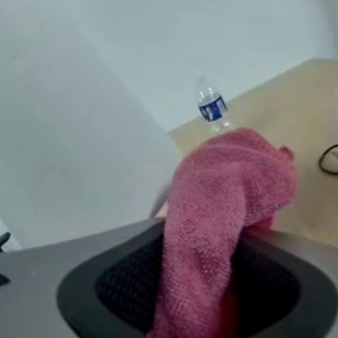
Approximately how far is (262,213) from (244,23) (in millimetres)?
895

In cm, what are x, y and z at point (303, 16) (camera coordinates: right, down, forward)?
(60.9, -67.8, 62.1)

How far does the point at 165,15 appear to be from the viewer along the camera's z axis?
0.673 metres

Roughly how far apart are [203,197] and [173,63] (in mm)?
818

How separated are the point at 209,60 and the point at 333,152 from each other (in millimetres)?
642

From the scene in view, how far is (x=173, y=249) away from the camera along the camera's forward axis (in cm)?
9.1

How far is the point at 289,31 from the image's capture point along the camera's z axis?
2.193ft

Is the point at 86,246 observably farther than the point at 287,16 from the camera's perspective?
No

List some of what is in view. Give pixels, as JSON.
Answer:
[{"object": "shade", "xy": [34, 115]}, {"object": "pink cloth", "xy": [215, 211]}]

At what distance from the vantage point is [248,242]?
87mm

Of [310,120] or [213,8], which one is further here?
[213,8]

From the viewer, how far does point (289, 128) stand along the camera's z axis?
466 millimetres

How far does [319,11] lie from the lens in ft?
1.948

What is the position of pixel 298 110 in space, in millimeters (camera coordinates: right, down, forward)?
(376, -158, 496)

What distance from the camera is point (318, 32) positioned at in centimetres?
65.2

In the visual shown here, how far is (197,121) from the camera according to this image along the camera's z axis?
85.4cm

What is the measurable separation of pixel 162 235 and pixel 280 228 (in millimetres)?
272
